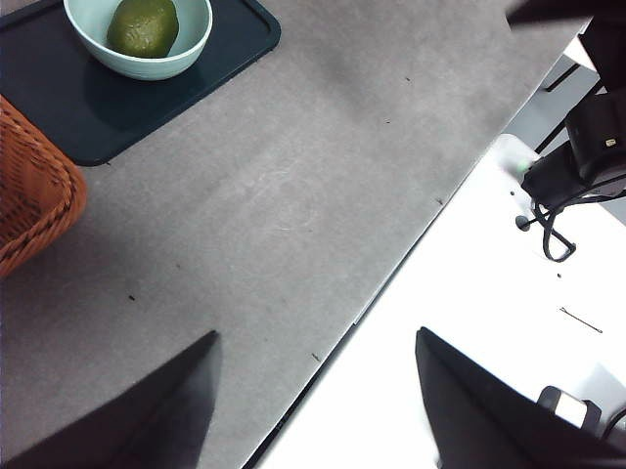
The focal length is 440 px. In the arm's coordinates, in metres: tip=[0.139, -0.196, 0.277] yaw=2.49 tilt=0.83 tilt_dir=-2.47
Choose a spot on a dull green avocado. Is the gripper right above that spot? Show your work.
Dull green avocado: pixel (144, 28)
Spot straight below the gripper: (237, 410)
Gap right in the image ≈ -0.112 m
Gap up in the image ≈ 0.315 m
Image right, in the arm's axes = (cos(yaw), sin(yaw)) = (cos(2.49), sin(2.49)) = (-0.795, 0.606)
Image up, in the arm's axes = (-sin(yaw), cos(yaw)) = (-0.606, -0.795)
Move = gap right × image right + gap up × image up = -0.112 × (-0.795, 0.606) + 0.315 × (-0.606, -0.795) = (-0.102, -0.318) m
New position = tip + move = (0.139, -0.196) + (-0.102, -0.318) = (0.037, -0.514) m
Length of the move = √((-0.102)² + (-0.318)²) = 0.334 m
Lined up (within 0.02 m)? 0.334 ≥ 0.02, so no
